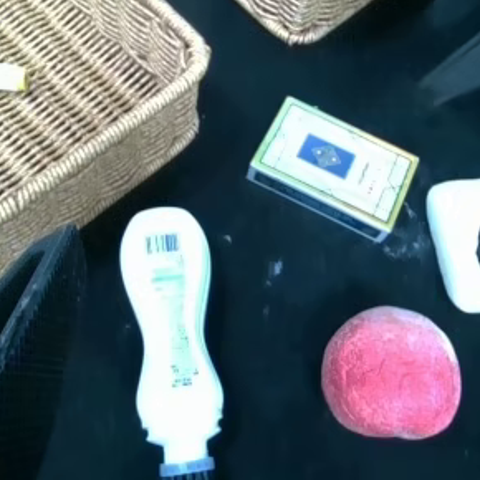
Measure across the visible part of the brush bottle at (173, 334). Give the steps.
Physical span ~ 13.7 cm
Endpoints: (159, 207), (189, 473)
Apparent span = sqrt((189 - 159)**2 + (473 - 207)**2) = 268 px
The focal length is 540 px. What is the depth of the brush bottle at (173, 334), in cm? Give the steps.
Distance = focal length * physical span / apparent span = 540 * 13.7 / 268 = 27.6 cm
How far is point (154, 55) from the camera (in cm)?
33.5
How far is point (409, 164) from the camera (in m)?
0.35
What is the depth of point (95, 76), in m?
0.35
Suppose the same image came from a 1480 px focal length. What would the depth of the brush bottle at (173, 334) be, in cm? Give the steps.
Distance = focal length * physical span / apparent span = 1480 * 13.7 / 268 = 75.7 cm
